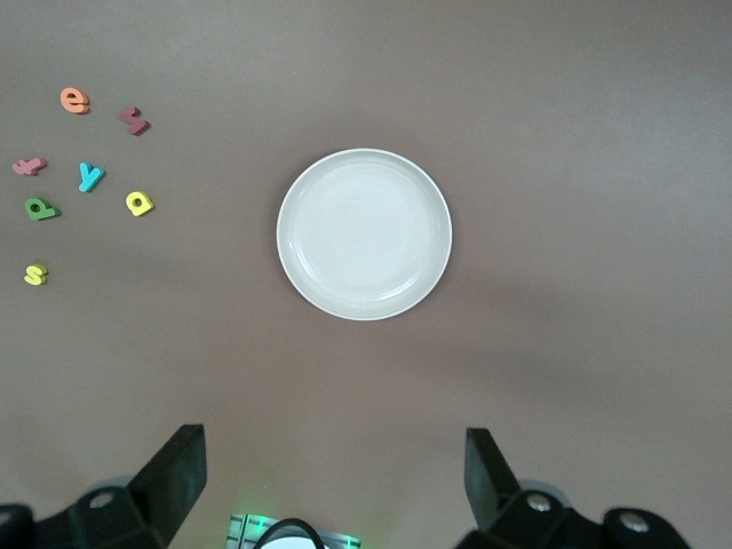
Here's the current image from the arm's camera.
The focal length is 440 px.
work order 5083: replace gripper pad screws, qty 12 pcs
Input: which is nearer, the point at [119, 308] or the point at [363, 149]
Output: The nearer one is the point at [363, 149].
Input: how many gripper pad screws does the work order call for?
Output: it calls for 12 pcs.
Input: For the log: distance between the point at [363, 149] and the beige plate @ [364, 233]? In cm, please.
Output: 9.7 cm
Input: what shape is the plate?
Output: it's round.
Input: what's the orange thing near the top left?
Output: it's a small letter e.
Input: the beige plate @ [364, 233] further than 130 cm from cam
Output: no
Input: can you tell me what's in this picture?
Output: a white plate sits on a plain greyish-brown surface with some small colorful letters to its left, and black gripper fingers reach in from the bottom corners.
